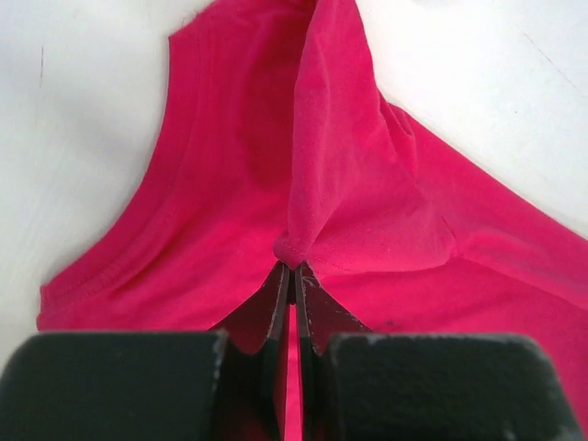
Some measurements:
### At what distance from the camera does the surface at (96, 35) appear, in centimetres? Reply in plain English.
In camera coordinates, the surface at (96, 35) has a depth of 21.3 cm.

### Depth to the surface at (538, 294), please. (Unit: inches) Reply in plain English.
The surface at (538, 294) lies at roughly 13.9 in from the camera.

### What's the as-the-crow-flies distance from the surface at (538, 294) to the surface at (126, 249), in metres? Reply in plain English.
The surface at (538, 294) and the surface at (126, 249) sit about 0.375 m from each other.

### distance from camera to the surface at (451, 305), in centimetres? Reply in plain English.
From the lens, the surface at (451, 305) is about 32.3 cm away.

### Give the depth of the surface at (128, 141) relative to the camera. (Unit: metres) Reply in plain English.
The surface at (128, 141) lies at roughly 0.226 m from the camera.

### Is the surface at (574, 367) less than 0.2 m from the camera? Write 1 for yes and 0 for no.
0

